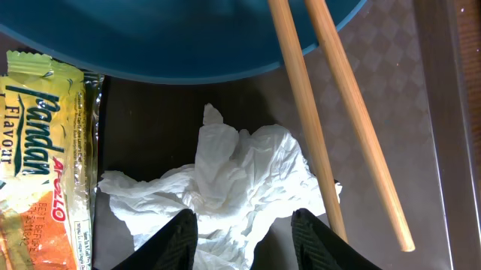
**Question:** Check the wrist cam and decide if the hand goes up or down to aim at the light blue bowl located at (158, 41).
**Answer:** up

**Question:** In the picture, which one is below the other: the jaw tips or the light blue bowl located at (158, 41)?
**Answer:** the jaw tips

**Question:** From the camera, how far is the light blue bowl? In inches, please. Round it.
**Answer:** 5 in

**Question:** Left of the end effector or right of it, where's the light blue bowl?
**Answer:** left

